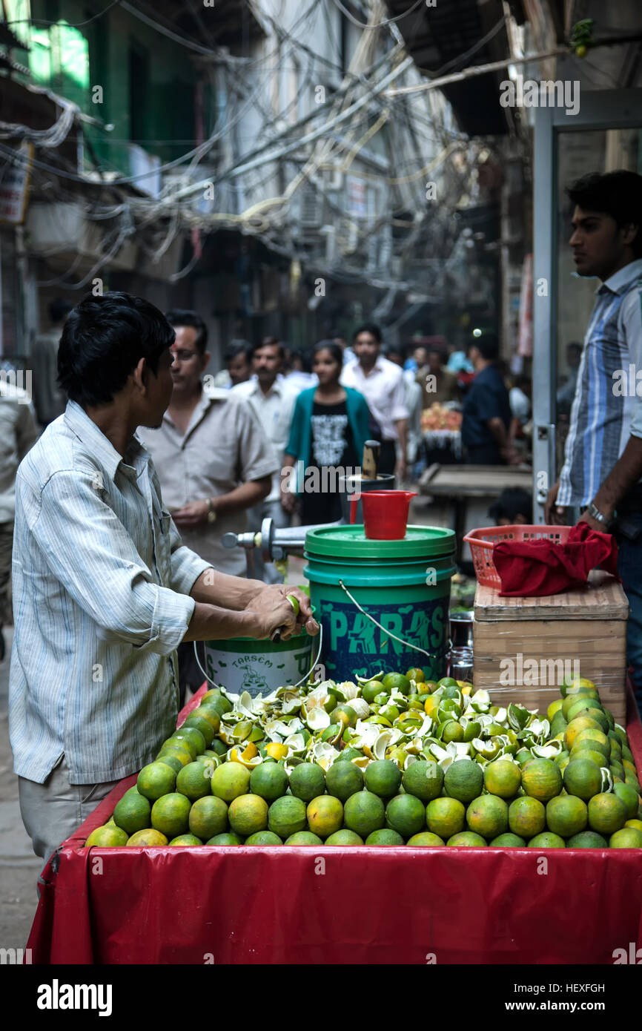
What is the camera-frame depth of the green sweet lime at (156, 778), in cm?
202.3
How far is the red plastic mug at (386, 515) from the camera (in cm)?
277.3
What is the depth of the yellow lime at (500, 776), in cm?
199.8
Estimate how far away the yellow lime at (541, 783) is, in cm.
198.5
